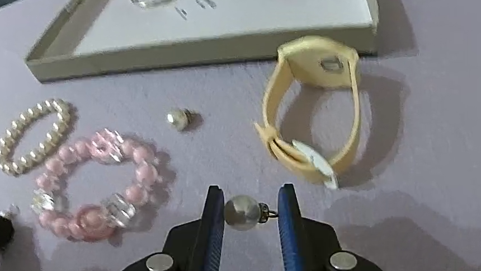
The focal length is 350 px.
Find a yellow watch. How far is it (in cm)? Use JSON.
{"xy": [325, 62], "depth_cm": 19.2}
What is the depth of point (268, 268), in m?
0.147
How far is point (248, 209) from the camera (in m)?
0.120
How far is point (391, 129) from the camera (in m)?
0.184
